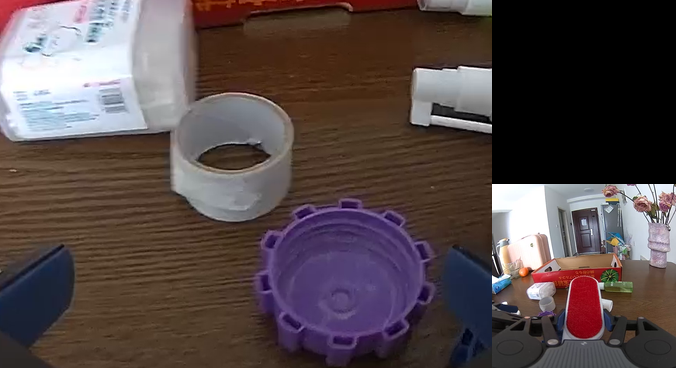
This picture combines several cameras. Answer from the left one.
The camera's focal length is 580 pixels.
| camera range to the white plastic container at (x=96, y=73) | 8.4 inches |
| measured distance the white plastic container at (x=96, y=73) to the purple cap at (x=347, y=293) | 4.8 inches |
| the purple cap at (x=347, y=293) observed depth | 6.5 inches |
